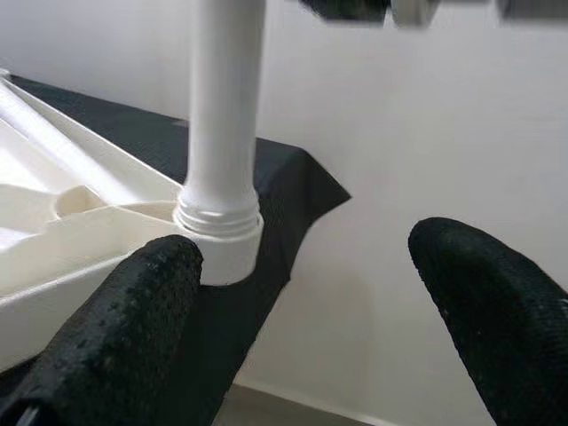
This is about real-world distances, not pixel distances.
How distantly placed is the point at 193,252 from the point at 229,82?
128 mm

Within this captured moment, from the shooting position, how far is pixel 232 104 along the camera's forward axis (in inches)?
7.85

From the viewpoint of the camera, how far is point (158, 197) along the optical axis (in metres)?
0.26

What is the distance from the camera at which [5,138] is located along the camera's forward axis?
318 mm

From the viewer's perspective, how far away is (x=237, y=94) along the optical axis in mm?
197

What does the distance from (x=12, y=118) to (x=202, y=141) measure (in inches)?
9.70

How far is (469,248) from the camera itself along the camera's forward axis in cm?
7.9

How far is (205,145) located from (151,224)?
6.2cm

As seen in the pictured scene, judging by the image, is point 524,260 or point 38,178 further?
point 38,178

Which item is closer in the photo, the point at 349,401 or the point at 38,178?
the point at 38,178

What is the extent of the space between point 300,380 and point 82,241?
2.301 feet

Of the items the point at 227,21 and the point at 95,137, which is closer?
the point at 227,21

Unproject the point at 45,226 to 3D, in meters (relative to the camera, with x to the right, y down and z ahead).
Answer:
(-0.129, 0.008, 0.192)

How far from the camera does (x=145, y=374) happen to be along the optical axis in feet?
0.21

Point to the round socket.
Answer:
[219,248]

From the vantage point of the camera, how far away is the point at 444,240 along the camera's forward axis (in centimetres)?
8.7

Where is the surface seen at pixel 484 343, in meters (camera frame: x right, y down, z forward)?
(0.040, 0.026, 0.072)

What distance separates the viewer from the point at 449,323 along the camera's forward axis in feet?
0.28
